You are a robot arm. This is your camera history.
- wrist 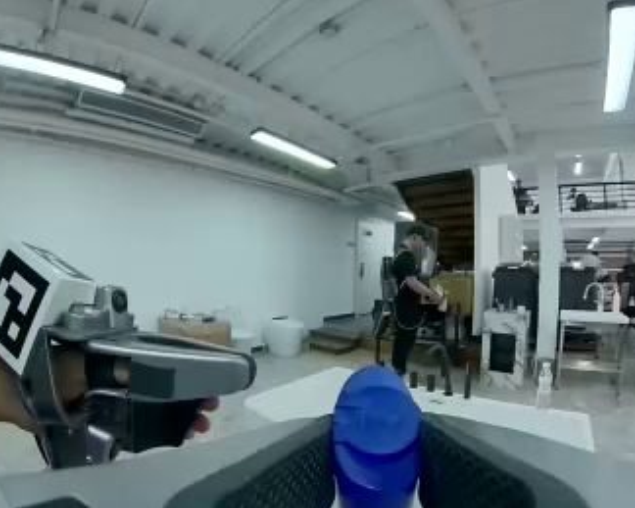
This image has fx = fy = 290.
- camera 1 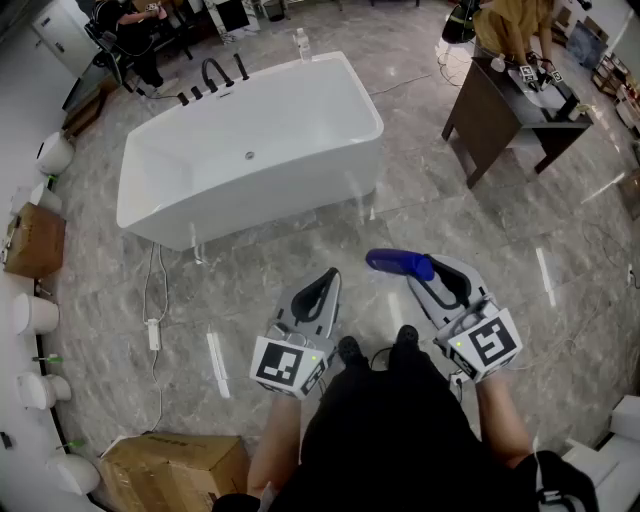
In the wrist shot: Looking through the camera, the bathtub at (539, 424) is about 89 cm away.
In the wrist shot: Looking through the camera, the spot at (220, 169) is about 399 cm away.
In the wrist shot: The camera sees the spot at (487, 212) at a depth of 366 cm.
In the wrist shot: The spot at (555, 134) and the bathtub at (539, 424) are 324 cm apart.
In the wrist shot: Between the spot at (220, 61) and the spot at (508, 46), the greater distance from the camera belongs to the spot at (220, 61).
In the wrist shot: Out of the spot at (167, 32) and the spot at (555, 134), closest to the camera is the spot at (167, 32).
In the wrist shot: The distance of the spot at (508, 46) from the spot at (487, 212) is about 246 cm.
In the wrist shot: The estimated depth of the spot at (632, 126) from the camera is 195 cm.
